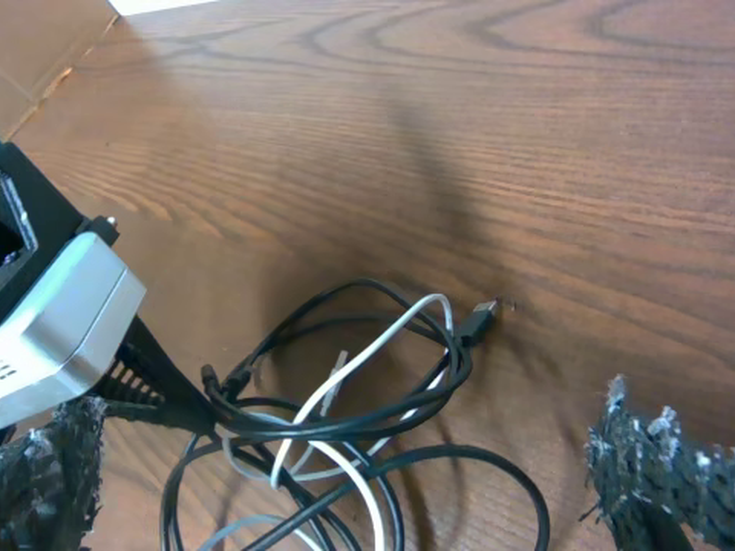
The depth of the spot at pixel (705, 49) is 0.323 metres.
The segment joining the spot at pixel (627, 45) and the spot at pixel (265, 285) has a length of 0.303 metres.
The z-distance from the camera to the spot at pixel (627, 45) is 0.349 metres.
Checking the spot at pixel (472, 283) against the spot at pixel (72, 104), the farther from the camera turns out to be the spot at pixel (72, 104).
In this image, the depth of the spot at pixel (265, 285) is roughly 0.366 metres.
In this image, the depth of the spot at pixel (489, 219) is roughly 0.319 metres.
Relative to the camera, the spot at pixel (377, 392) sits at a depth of 0.287 metres.
